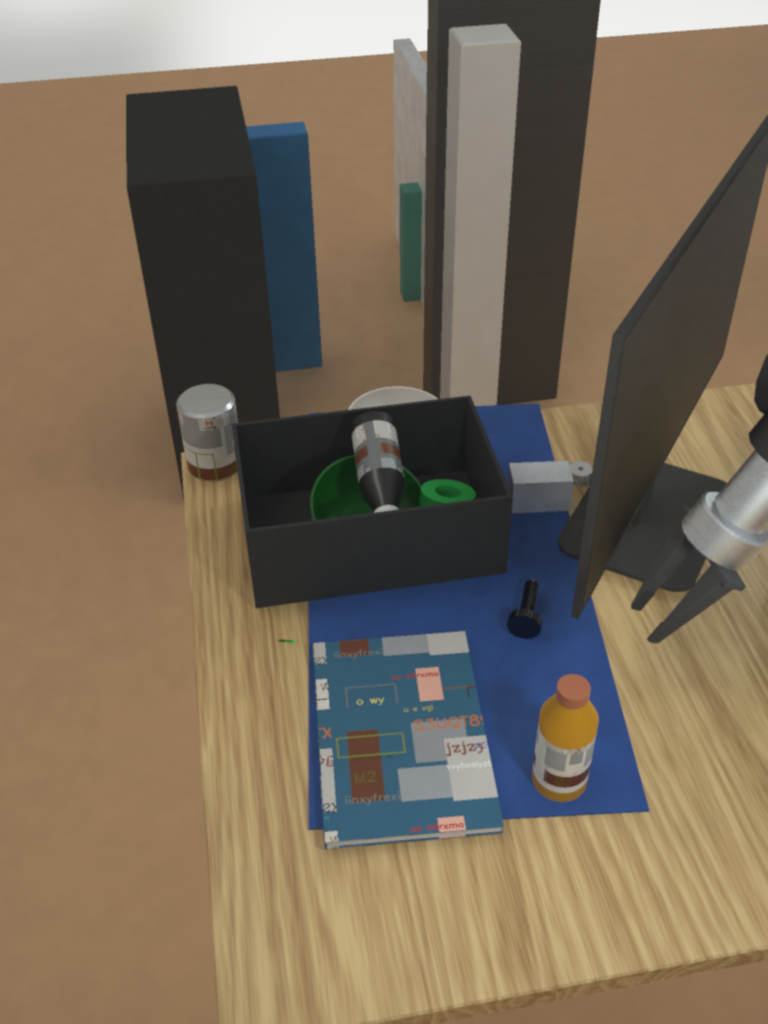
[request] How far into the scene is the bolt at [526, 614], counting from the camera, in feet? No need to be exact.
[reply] 4 ft.
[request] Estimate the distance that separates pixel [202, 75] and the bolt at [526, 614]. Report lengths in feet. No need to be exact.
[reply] 15 ft.
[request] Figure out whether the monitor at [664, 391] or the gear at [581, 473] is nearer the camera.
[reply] The monitor.
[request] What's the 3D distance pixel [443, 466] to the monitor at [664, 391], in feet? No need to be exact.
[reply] 1 ft.
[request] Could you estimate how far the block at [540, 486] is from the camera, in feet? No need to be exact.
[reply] 4 ft.
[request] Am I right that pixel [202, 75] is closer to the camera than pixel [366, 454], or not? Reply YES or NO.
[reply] NO.
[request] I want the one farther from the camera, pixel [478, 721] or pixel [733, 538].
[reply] Pixel [478, 721].
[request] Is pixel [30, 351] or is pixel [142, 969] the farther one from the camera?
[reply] Pixel [30, 351].
